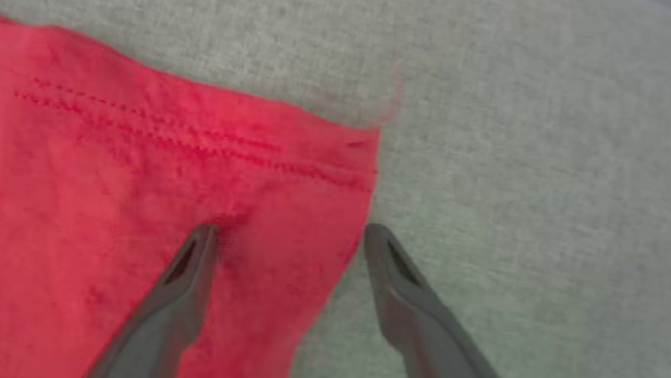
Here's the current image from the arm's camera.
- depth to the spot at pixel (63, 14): 4 inches
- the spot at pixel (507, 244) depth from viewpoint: 5 inches
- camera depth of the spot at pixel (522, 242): 5 inches
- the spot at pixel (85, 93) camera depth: 4 inches
